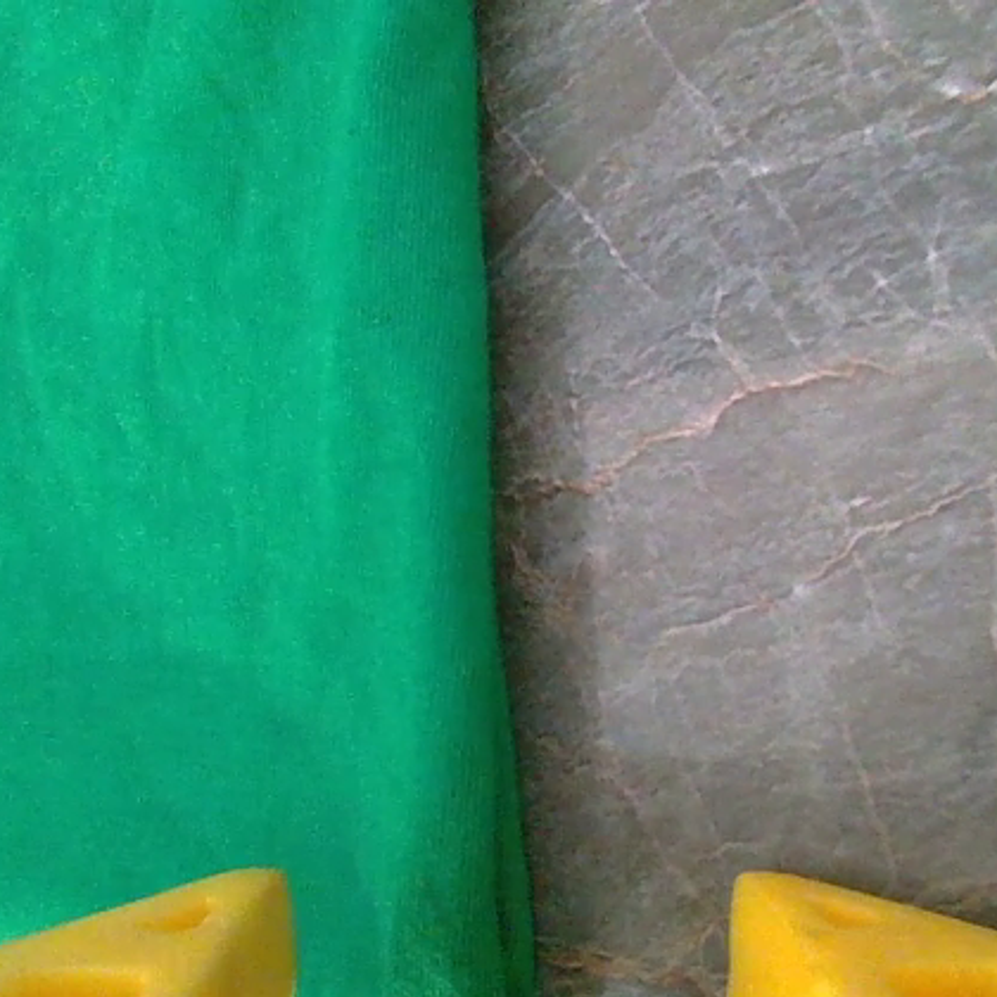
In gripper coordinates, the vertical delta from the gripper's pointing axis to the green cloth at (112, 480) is 2.3 centimeters up.
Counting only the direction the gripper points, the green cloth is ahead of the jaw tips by 6.2 centimeters.
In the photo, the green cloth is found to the left of the gripper.
